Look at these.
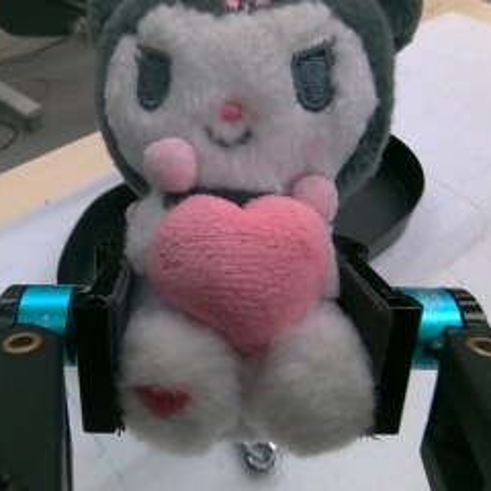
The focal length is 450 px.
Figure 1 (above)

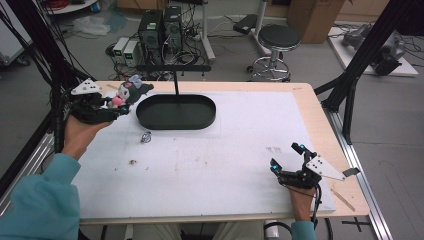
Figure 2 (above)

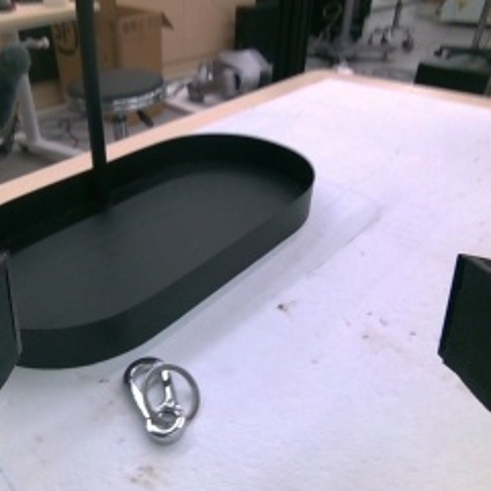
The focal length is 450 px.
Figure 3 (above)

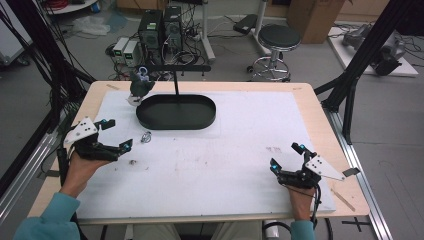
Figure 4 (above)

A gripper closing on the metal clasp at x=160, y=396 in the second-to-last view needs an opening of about 1.2 inches.
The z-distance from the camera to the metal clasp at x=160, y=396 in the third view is 8.7 inches.
